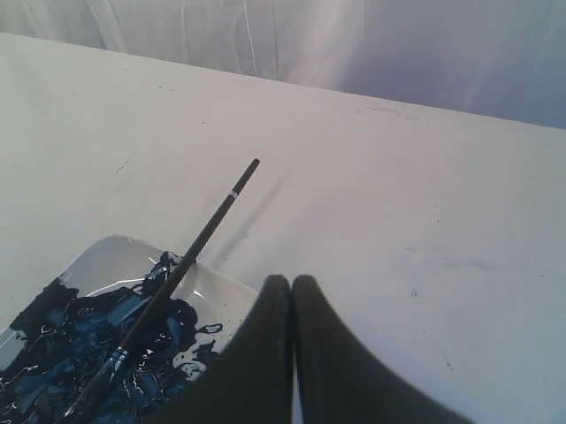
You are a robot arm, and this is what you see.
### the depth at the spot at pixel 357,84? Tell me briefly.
The camera is 74.7cm from the spot at pixel 357,84.

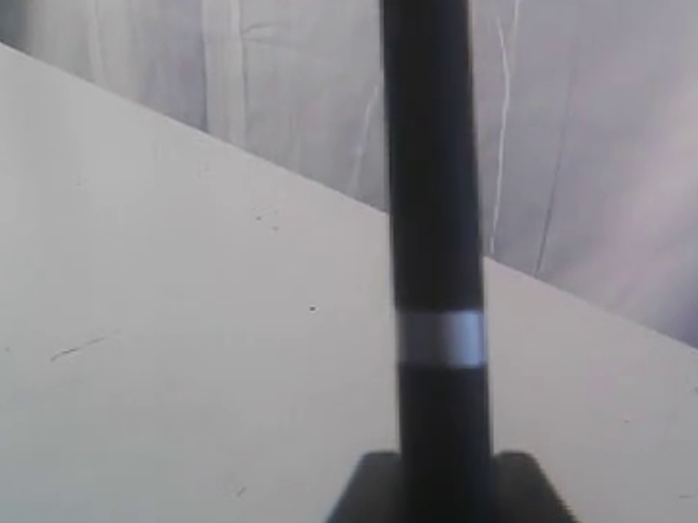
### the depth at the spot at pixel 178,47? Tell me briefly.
The camera is 98.7cm from the spot at pixel 178,47.

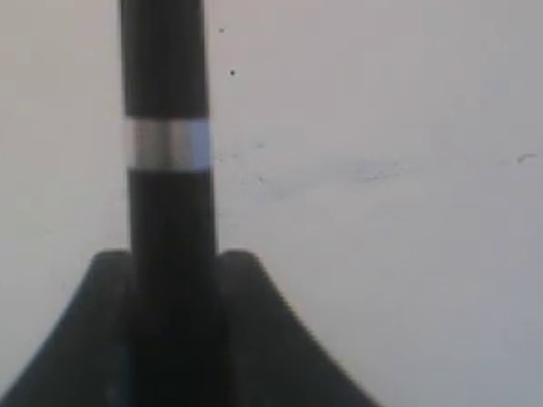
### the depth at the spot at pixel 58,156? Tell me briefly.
The camera is 33.1cm from the spot at pixel 58,156.

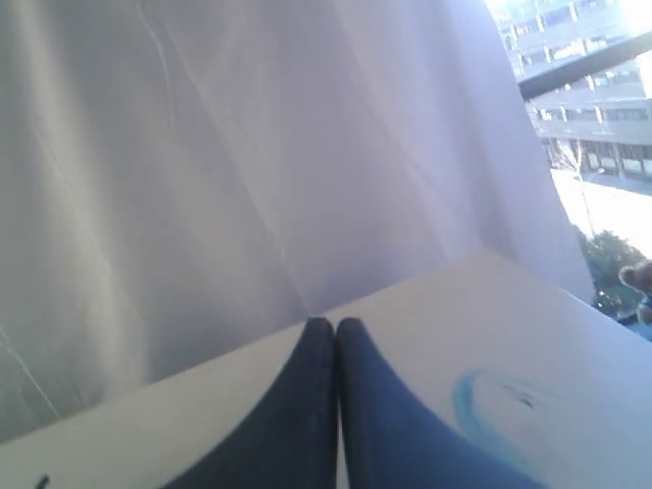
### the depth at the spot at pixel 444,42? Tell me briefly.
The camera is 75.7cm from the spot at pixel 444,42.

